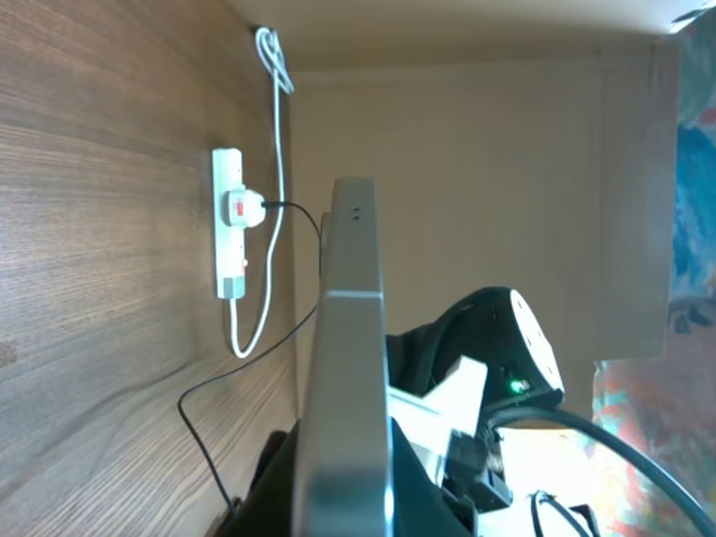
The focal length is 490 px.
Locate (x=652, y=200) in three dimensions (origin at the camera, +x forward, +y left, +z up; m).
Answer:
(0.977, -0.594, 0.137)

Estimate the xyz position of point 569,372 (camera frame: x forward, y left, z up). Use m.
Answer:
(1.040, -0.453, -0.223)

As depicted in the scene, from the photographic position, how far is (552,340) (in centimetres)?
103.5

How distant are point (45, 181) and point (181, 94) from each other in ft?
0.791

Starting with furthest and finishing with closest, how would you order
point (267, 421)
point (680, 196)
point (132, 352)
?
point (680, 196)
point (267, 421)
point (132, 352)

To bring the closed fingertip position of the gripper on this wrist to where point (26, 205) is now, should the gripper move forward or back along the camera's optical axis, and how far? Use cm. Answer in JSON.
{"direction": "forward", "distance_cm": 23.1}

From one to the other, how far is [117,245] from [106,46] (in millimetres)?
172

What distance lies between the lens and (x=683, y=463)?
261.1 cm

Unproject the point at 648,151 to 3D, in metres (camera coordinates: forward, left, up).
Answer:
(0.966, -0.579, 0.234)

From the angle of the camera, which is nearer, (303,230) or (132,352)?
(132,352)

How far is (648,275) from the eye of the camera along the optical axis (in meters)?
0.999

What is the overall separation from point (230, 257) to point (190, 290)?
0.093 m

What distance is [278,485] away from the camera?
2.59 inches

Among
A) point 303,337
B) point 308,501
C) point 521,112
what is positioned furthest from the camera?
point 303,337

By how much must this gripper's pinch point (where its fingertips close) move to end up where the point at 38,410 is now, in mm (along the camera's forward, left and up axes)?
(242, 225, -67)

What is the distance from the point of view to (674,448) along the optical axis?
102.62 inches

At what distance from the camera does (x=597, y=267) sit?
1.007 meters

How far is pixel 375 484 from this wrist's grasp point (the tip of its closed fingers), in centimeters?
3.5

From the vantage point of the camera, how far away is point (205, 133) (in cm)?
60.5

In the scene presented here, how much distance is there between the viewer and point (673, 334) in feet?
8.311

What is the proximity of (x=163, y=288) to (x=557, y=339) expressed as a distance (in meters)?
0.830

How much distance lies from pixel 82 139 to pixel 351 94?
0.703m

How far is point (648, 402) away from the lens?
2.596m

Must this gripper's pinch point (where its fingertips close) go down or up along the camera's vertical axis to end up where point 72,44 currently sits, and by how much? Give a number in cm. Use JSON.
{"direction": "up", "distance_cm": 20.9}

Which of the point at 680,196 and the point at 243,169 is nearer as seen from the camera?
the point at 243,169

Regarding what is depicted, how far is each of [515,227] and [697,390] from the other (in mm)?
2243

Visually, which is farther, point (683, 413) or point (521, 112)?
point (683, 413)
